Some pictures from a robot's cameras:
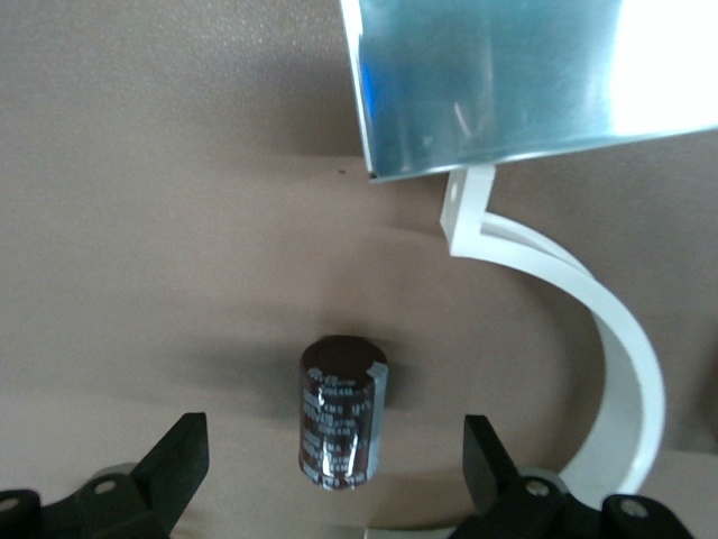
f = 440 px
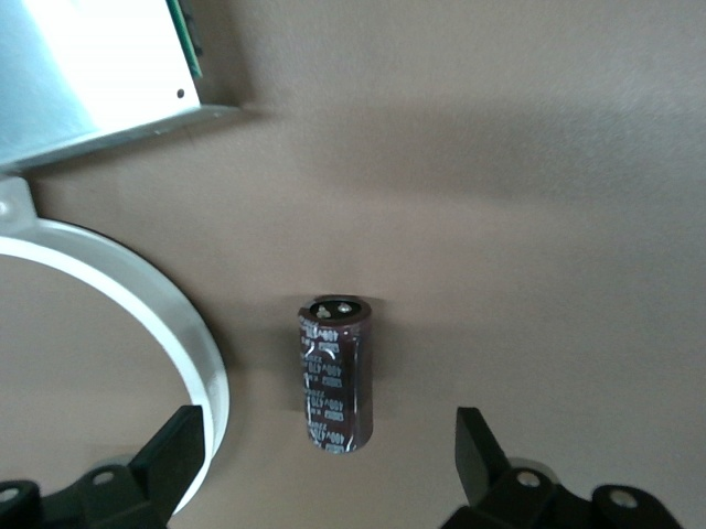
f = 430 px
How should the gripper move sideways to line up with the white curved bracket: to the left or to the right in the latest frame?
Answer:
Left.
